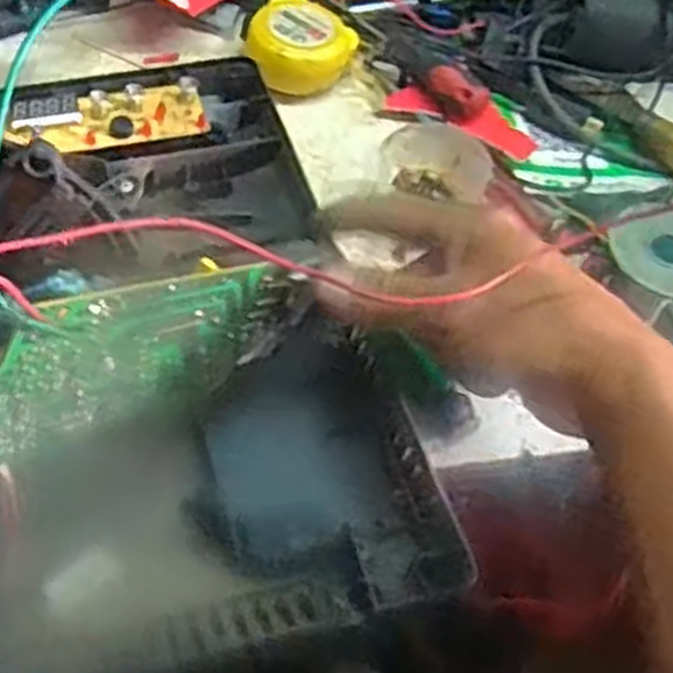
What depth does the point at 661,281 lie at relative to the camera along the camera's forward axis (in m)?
0.504

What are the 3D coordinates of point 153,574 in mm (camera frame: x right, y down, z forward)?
(-83, 105, 415)

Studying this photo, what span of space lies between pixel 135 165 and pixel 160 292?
0.652 feet

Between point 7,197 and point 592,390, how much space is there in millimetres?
243

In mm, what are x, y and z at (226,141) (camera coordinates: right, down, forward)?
(-67, -117, 545)

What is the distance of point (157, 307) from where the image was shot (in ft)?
1.160

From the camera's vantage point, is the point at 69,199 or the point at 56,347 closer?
the point at 56,347

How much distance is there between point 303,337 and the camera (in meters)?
0.496

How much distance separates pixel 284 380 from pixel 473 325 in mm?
124

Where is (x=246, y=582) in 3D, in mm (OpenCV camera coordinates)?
(-42, 109, 422)

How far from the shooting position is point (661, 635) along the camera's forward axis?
1.159 ft

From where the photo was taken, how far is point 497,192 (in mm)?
585

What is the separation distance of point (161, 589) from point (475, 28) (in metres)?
0.436

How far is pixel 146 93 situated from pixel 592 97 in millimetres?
299

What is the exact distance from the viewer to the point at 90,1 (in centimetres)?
63.0

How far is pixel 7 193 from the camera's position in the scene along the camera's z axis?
36.3 centimetres

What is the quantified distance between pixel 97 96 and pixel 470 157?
228 mm

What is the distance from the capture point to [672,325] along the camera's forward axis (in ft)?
1.808

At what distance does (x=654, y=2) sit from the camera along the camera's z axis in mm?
631
